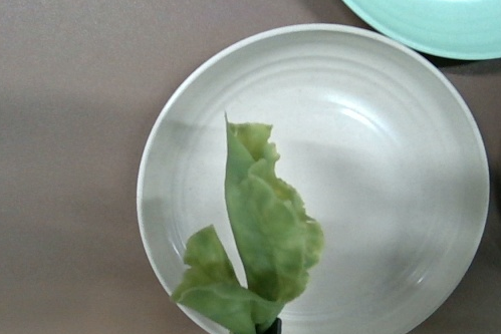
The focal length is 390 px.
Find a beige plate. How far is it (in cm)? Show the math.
Position in the image: (400, 202)
Edge pixels: (164, 107), (470, 264)
Span in the image = √((470 - 164)² + (264 - 107)²) = 344 px
True span ≈ 19.1 cm
Distance from the camera = focal length × true span / span in the image = 390 × 19.1 / 344 = 21.7 cm
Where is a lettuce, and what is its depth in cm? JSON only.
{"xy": [260, 251], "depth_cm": 14.0}
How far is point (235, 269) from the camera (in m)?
0.238
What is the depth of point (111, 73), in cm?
21.7
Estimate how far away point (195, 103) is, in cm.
20.7
